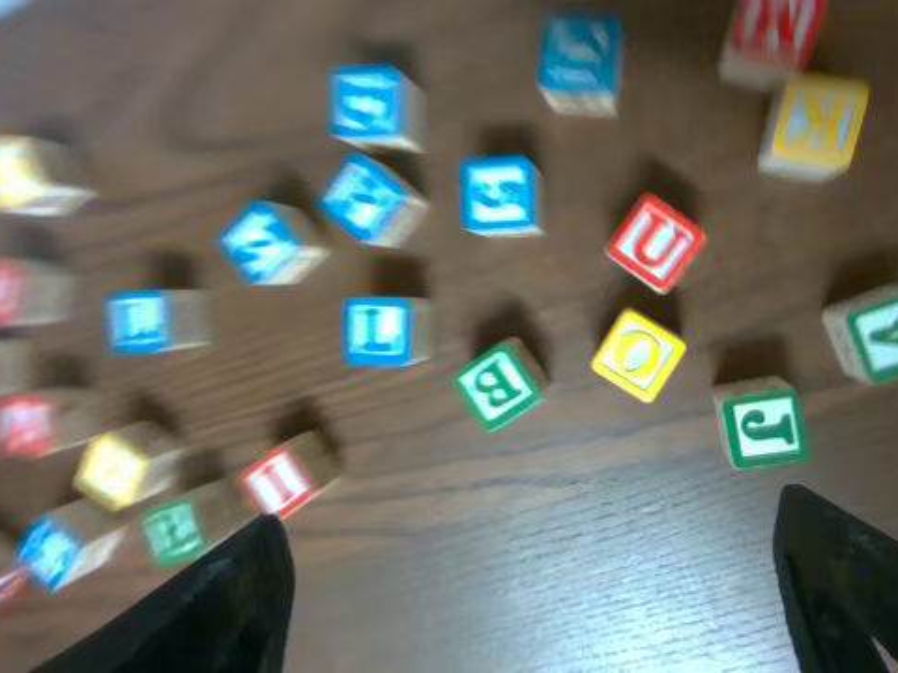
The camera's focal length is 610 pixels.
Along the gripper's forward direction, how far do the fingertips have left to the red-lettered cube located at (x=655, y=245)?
17.2 cm
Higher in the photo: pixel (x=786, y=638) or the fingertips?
the fingertips
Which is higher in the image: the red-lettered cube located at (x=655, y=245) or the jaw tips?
the red-lettered cube located at (x=655, y=245)
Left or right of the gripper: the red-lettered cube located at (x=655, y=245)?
right
